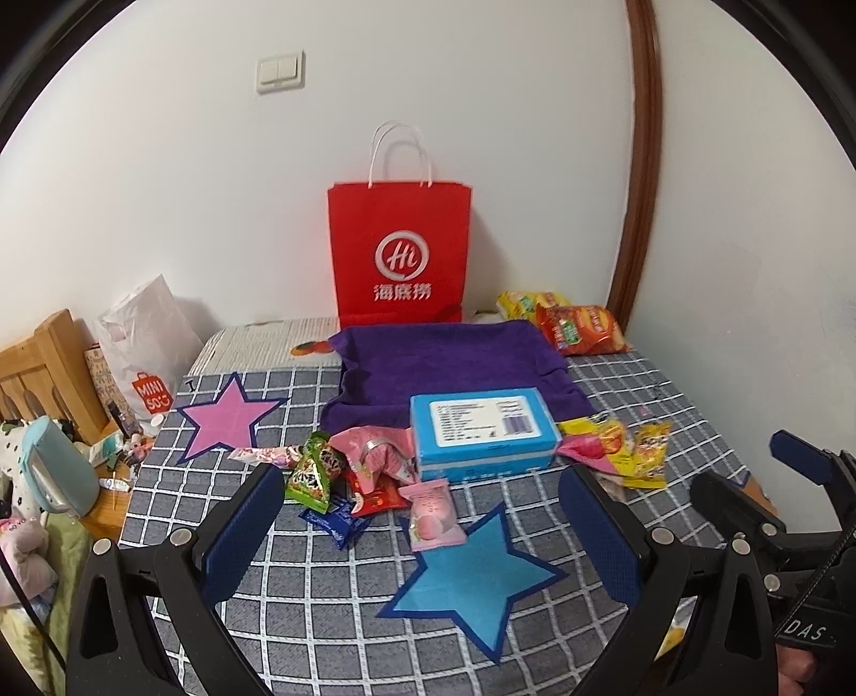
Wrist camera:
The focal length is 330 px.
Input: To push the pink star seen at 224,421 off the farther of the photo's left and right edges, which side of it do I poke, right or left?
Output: left
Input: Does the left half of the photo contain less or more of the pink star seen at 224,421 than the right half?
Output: more
